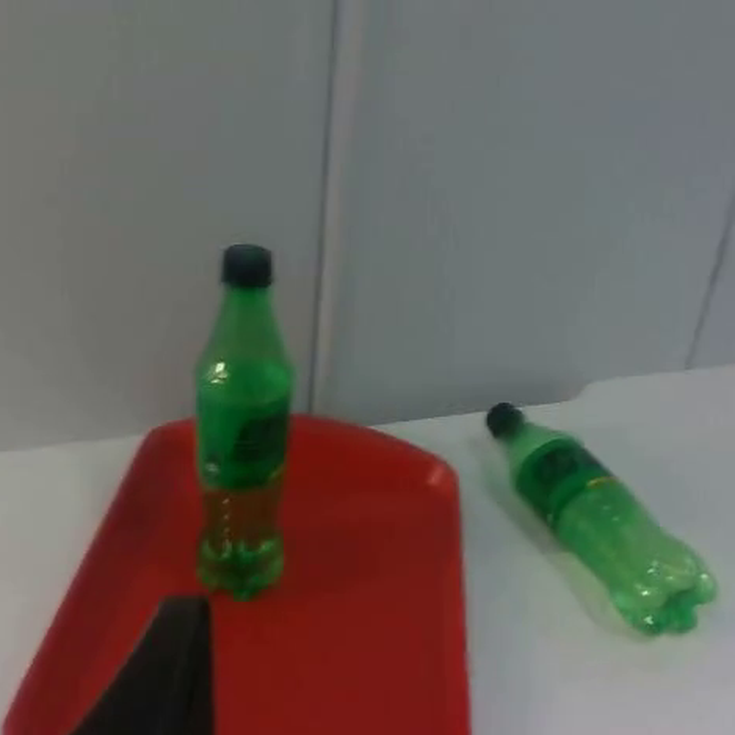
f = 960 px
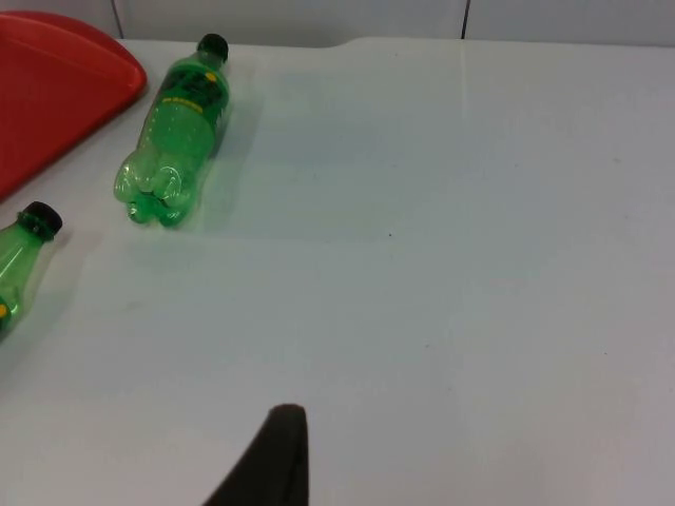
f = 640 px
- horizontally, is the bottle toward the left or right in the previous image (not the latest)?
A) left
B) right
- B)
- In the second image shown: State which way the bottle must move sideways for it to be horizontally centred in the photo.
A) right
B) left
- A)
